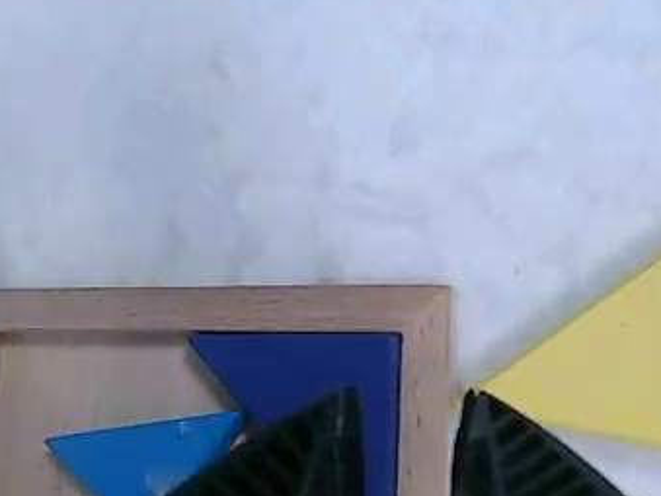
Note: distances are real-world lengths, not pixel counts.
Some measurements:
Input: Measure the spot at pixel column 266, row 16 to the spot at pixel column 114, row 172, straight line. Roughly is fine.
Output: As the crow flies, the spot at pixel column 266, row 16 to the spot at pixel column 114, row 172 is 0.05m.
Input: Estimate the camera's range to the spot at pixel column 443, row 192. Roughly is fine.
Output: The camera sees the spot at pixel column 443, row 192 at a depth of 0.19m.
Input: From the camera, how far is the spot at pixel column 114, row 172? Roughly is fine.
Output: The range from the camera to the spot at pixel column 114, row 172 is 0.22m.
